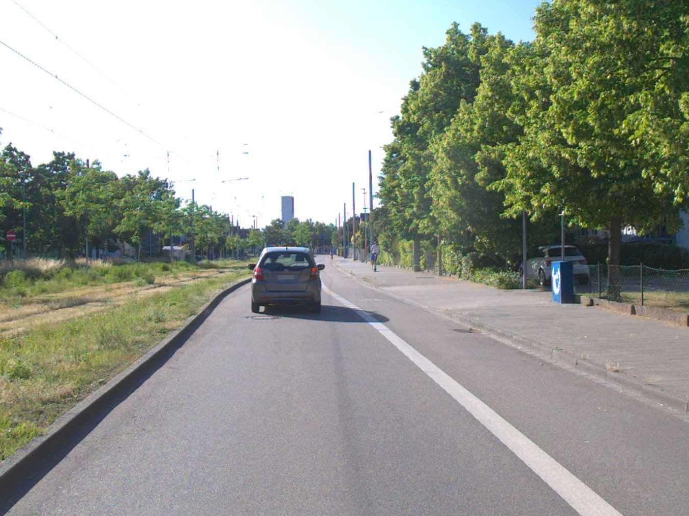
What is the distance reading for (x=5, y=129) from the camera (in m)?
30.7

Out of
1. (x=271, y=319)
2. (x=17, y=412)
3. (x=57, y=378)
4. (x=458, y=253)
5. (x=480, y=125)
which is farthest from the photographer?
(x=458, y=253)

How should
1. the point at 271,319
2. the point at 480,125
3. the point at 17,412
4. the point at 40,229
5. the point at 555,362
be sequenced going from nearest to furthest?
the point at 17,412 → the point at 555,362 → the point at 271,319 → the point at 480,125 → the point at 40,229

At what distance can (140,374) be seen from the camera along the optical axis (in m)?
9.50

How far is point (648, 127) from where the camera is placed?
481 inches

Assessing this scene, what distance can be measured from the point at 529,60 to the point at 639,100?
9.75 metres

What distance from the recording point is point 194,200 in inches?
3023

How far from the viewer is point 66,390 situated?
25.0 ft

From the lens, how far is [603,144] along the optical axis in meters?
14.0

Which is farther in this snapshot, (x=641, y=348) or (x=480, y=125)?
(x=480, y=125)

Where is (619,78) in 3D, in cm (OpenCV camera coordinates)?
(437, -272, 1316)

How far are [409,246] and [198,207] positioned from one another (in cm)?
2858

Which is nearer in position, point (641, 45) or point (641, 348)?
point (641, 348)

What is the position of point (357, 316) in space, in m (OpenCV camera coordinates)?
(0.28, 1.26, 18.63)

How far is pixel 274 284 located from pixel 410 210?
2145 cm

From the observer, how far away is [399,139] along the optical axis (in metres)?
44.5

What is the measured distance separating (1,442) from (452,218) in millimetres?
26521

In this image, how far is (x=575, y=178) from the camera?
18899 mm

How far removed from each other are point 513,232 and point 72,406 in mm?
23973

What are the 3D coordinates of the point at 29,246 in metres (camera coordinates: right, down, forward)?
(-28.17, -0.99, 72.64)

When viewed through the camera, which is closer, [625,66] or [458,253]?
[625,66]

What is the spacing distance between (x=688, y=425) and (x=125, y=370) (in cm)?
576

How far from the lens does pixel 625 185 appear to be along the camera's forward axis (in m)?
17.9
